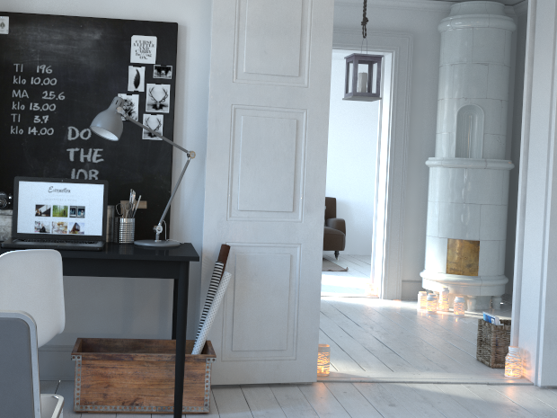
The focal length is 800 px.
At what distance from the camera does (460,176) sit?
7091 millimetres

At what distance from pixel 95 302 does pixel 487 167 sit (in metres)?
4.07

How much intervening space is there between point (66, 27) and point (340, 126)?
306 inches

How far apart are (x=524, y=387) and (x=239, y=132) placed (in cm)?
215

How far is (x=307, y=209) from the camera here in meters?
4.28

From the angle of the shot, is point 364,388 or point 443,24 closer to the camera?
point 364,388

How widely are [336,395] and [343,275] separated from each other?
507 centimetres

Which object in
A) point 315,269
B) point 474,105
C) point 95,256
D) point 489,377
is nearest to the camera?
point 95,256

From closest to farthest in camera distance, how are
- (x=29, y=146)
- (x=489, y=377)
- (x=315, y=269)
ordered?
(x=29, y=146), (x=315, y=269), (x=489, y=377)

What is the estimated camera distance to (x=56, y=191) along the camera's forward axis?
3769mm

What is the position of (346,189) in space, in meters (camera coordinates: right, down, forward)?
(0.98, -0.29, 11.61)

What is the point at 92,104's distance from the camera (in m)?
4.09

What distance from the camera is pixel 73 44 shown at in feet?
13.3

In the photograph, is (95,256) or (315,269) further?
(315,269)

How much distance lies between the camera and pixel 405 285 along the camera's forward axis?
7646 mm

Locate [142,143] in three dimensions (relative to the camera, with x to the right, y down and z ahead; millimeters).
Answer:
(-715, -345, 4148)

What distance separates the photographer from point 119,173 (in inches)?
163

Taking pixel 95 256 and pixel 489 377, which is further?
pixel 489 377

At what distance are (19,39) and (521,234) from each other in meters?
3.09

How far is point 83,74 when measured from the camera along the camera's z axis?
408cm

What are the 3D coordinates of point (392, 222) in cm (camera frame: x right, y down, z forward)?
(106, 13, 755)

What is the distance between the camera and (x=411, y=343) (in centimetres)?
560

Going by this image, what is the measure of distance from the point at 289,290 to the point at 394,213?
3454 mm
